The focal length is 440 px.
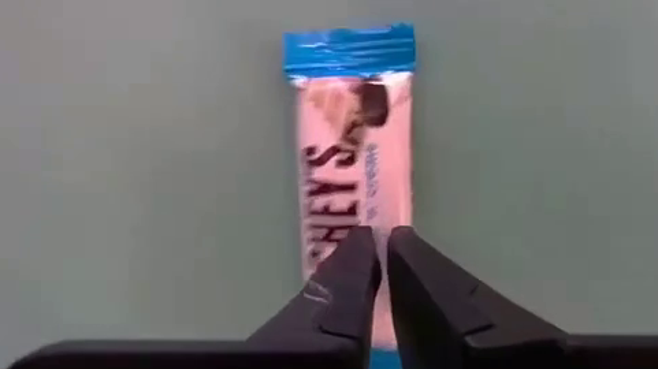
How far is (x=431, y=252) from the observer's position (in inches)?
3.48

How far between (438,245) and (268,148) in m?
0.053

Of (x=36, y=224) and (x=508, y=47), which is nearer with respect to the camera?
(x=508, y=47)

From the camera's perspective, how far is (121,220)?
0.431ft

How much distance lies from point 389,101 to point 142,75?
0.227 ft

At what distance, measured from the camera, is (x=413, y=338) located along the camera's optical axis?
0.082 metres

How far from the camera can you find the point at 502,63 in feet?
0.365

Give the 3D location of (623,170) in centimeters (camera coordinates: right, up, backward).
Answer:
(7.6, 0.4, -11.1)

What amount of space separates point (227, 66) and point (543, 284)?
10.4cm

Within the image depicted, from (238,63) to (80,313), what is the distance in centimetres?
9.0

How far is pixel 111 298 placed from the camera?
0.445ft

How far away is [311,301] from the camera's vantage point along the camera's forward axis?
69 millimetres

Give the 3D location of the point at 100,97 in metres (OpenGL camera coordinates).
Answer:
(-0.064, 0.025, -0.127)

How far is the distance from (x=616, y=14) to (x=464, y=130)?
46 millimetres

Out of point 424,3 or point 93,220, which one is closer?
point 424,3

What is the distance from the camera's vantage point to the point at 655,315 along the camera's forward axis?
0.377ft

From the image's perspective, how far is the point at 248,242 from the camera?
127 mm

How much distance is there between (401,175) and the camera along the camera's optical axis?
10.8 cm

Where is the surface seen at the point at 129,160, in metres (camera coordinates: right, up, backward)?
(-0.057, 0.007, -0.128)
